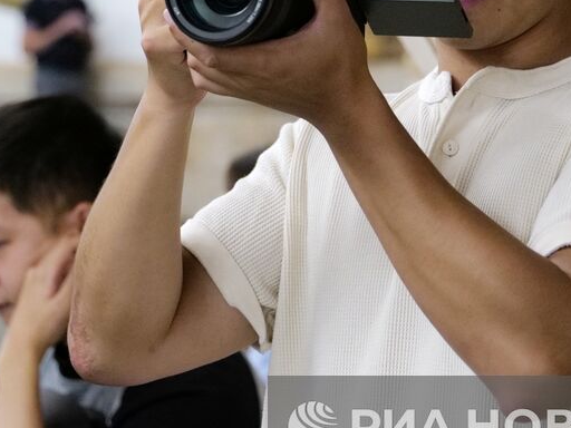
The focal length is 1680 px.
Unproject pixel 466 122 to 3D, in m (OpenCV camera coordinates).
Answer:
(0.15, -0.08, 1.37)

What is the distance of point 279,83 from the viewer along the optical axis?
1.16 m

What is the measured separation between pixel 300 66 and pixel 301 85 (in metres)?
0.02

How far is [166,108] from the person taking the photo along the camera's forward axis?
1285 mm

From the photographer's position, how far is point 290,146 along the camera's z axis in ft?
4.77

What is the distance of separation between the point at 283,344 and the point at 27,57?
30.9 ft

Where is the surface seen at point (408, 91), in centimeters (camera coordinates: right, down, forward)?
(11, -11, 147)

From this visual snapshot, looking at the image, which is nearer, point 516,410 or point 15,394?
point 516,410

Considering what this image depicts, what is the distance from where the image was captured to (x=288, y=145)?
145 cm

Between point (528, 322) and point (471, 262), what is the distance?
57 mm

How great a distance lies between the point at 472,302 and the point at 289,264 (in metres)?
0.27

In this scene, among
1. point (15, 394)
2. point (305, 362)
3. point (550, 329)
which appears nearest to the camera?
point (550, 329)

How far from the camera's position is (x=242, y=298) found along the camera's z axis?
4.63 feet

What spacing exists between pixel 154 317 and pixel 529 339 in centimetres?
34

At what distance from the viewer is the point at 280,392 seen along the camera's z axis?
138 centimetres

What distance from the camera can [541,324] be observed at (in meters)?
1.17

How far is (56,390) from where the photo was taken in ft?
7.62

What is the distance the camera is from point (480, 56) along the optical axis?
138 centimetres

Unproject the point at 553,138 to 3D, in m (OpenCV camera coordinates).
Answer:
(0.21, -0.06, 1.33)

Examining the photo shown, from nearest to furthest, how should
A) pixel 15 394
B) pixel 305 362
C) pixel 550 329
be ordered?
pixel 550 329 < pixel 305 362 < pixel 15 394

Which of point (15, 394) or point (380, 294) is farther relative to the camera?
point (15, 394)

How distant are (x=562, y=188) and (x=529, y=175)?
0.05m

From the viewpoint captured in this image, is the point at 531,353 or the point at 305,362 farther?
the point at 305,362
